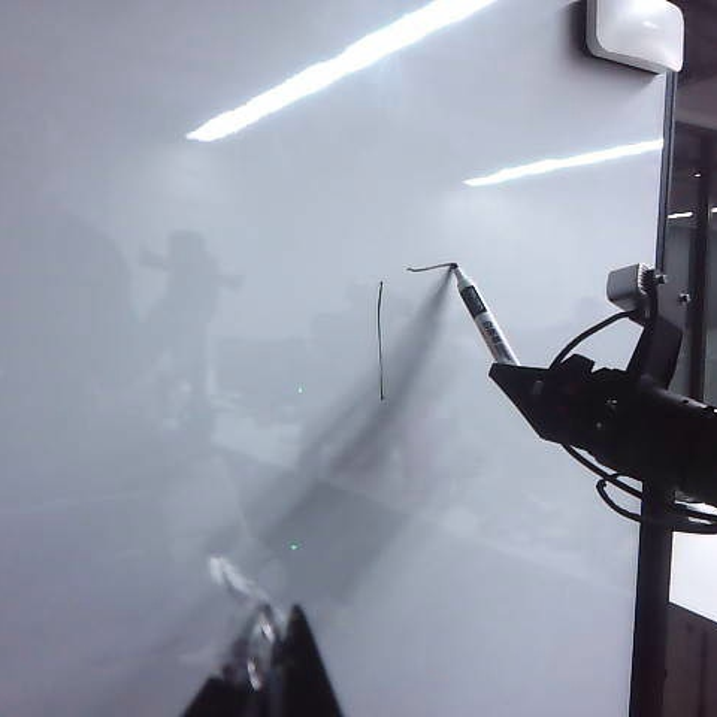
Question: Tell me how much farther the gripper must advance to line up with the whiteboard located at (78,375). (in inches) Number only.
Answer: 12.2

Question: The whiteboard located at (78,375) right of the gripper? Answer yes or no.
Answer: No.

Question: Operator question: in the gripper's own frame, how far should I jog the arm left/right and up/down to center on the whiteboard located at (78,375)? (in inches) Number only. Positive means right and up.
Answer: (-6.4, -5.5)

